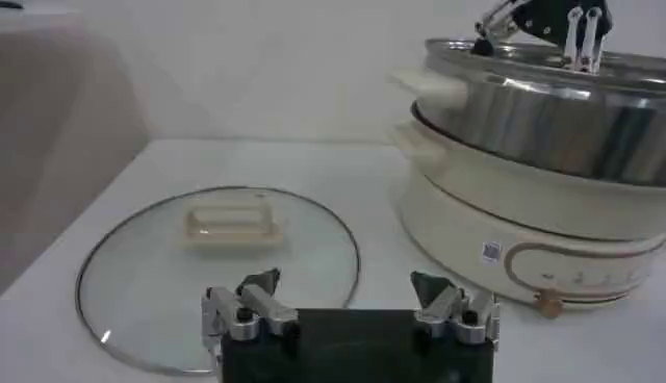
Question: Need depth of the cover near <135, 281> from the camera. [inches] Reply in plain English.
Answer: I'd say 13 inches.

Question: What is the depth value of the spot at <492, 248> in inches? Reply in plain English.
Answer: It's roughly 13 inches from the lens.

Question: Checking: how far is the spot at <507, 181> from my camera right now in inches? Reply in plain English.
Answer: Close to 12 inches.

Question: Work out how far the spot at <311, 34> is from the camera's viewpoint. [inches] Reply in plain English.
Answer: It's 23 inches away.

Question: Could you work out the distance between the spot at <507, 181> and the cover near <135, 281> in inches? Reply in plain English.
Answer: I get 14 inches.

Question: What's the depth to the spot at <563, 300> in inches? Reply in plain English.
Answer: Estimated at 13 inches.

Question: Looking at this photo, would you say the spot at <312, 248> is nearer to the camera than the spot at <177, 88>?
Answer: yep

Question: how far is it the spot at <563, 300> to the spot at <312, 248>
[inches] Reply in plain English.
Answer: I'd say 10 inches.

